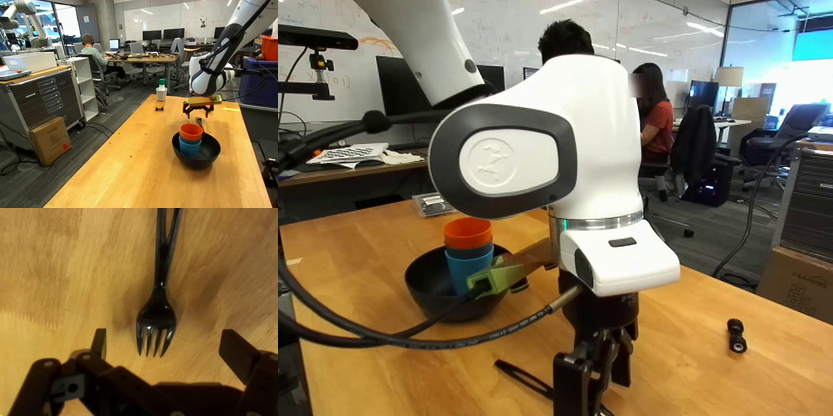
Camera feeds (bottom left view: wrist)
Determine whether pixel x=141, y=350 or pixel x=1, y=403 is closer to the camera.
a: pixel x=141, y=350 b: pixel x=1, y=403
a
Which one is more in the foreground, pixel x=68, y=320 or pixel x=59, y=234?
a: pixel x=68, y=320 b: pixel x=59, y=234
b
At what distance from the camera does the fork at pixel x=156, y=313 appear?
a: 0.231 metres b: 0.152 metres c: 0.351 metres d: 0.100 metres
b
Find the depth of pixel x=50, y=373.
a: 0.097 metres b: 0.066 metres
a
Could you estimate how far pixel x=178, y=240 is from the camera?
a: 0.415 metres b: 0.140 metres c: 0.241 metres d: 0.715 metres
b
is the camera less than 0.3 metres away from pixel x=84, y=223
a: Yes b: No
a
